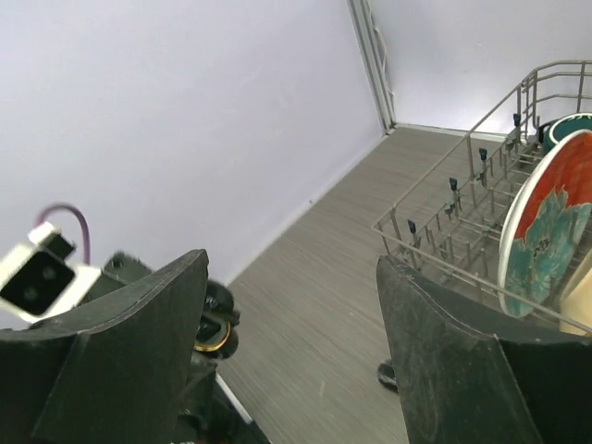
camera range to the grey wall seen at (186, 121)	66.6 centimeters
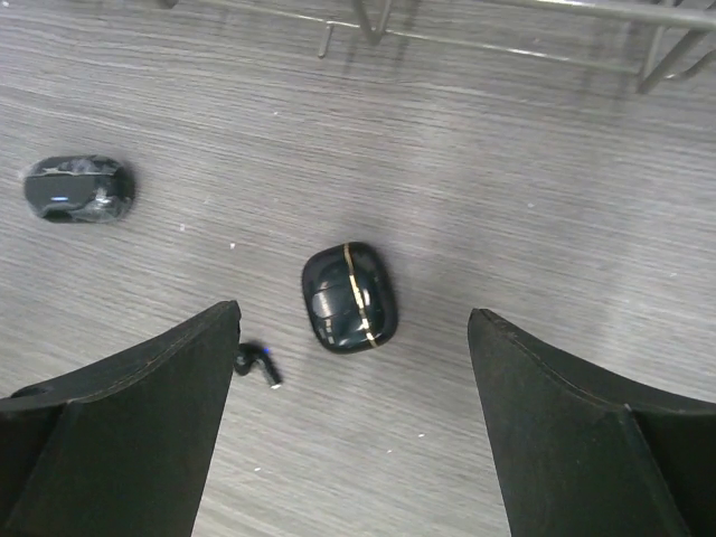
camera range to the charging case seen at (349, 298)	20.7 centimeters
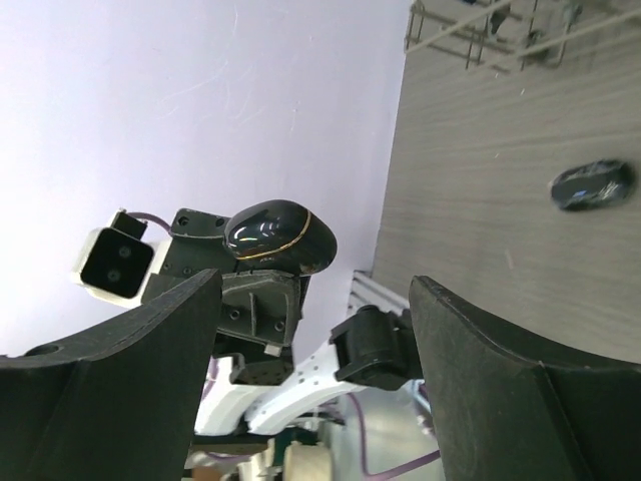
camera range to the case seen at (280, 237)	16.9 centimeters
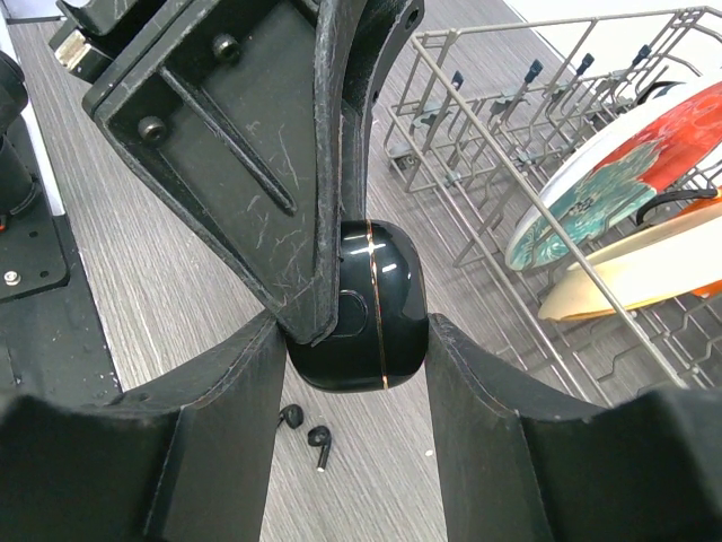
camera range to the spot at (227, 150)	12.0 centimeters
